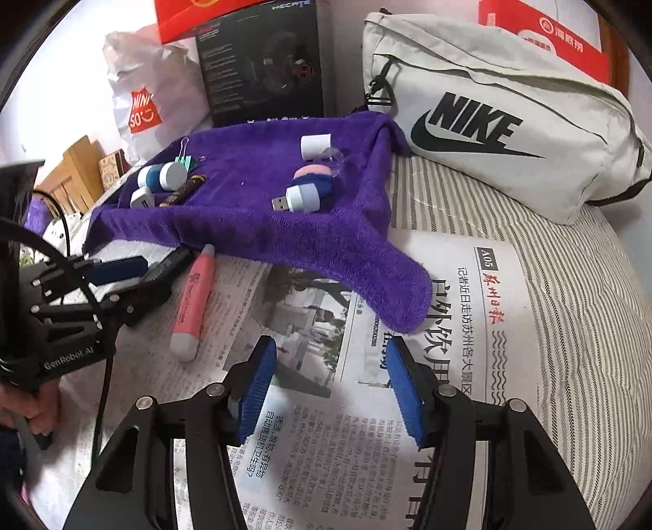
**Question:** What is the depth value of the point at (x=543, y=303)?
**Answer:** roughly 12.9 centimeters

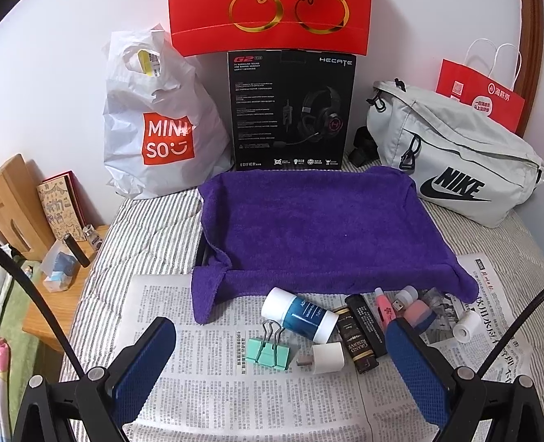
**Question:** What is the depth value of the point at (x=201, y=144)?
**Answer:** roughly 38.2 centimeters

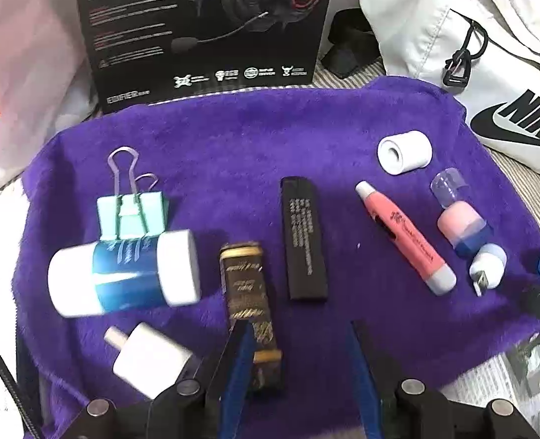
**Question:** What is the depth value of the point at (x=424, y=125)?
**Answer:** roughly 23.5 centimeters

